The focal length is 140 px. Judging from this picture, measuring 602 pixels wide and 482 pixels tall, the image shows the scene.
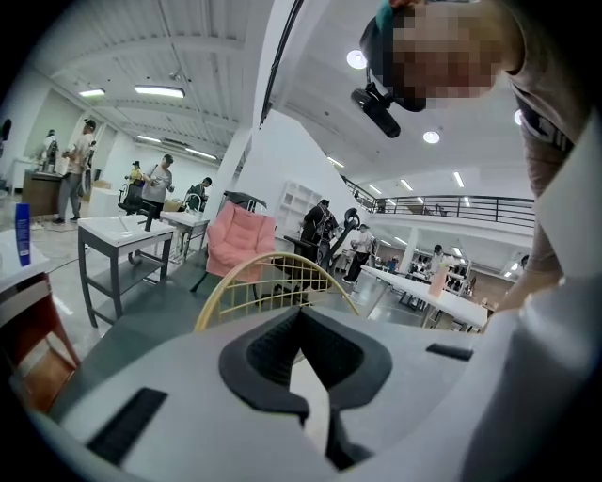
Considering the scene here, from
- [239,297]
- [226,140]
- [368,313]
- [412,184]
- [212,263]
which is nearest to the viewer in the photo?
[368,313]

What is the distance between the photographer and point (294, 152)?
3.41m

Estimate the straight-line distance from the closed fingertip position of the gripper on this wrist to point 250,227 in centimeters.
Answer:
162.1

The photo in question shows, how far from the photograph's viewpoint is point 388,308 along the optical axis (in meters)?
2.34

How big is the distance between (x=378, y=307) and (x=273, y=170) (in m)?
3.80

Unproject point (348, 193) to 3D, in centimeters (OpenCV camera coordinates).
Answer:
(155.0, -138.6, 425.1)

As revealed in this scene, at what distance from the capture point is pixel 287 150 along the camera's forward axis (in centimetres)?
333.6

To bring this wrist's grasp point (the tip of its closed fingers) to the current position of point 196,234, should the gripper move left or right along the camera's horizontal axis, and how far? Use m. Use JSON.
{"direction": "left", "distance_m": 1.412}

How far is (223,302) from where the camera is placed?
1088mm

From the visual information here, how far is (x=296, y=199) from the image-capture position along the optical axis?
3.54 m

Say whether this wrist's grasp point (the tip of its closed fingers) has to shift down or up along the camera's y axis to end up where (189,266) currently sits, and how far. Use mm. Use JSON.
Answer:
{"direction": "down", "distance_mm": 303}

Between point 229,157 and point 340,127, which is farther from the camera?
point 340,127

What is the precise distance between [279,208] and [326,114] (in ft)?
17.66

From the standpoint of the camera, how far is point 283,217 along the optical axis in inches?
137.13

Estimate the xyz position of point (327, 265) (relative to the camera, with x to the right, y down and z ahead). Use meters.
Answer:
(0.242, 0.251, 1.188)

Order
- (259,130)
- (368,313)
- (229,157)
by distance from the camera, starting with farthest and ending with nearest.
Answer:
(259,130)
(229,157)
(368,313)

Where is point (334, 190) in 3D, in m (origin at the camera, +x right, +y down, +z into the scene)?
(1.030, -1.381, 4.022)

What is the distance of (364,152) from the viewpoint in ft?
21.56

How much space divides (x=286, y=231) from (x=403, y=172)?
6.94 m

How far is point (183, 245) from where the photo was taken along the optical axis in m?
1.67

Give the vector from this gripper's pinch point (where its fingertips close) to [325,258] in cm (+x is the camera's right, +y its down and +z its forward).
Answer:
(21.2, 12.8, 105.5)

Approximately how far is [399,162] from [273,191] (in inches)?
262.53

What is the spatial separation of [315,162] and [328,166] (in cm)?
44.2

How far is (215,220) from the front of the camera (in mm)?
1285

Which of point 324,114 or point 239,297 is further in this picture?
point 324,114

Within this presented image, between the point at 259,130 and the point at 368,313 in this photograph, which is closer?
the point at 368,313

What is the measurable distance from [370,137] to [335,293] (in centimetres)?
705.5
